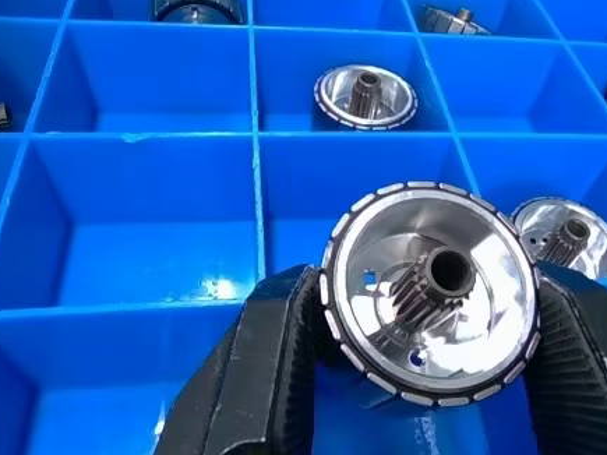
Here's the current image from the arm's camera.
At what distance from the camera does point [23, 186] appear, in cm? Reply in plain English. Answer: From the lens, point [23, 186] is about 12.8 centimeters away.
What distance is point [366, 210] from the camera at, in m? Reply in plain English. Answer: The estimated depth of point [366, 210] from the camera is 0.093 meters.
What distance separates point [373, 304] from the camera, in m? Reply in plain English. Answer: The range from the camera to point [373, 304] is 0.088 meters.
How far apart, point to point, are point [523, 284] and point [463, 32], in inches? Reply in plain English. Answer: The Euclidean distance from point [523, 284] to point [463, 32] measures 5.1 inches.
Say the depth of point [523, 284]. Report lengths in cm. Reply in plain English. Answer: The range from the camera to point [523, 284] is 8.6 centimeters.
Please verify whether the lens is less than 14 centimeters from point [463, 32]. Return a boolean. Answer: false
